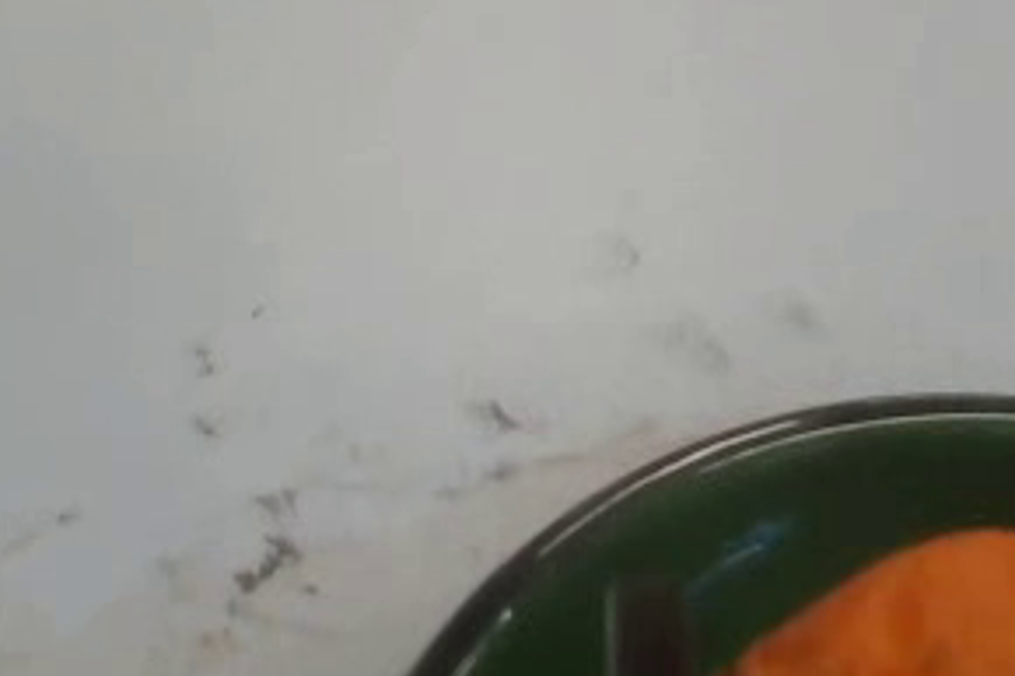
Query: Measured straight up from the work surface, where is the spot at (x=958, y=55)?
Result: around 0.0 inches
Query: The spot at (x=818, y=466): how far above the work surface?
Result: around 1.1 inches
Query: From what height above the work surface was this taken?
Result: around 10.2 inches
